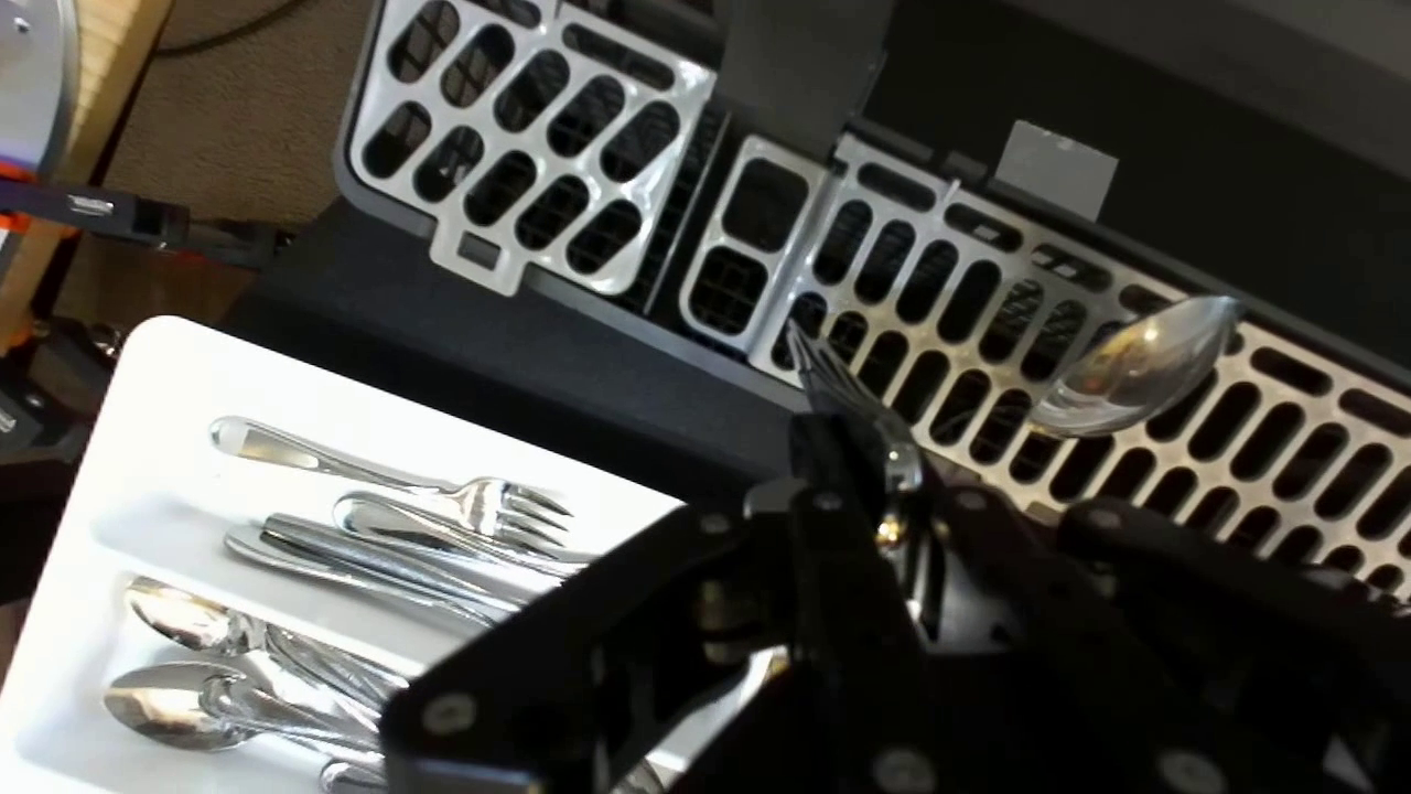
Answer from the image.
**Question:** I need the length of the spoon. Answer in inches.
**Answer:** 2.1 inches.

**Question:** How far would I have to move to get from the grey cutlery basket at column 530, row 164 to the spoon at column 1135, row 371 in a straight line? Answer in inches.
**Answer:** 6.3 inches.

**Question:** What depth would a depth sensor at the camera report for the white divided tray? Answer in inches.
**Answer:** 12.9 inches.

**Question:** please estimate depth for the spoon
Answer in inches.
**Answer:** 6.7 inches.

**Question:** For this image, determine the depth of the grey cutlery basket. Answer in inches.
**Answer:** 8.7 inches.

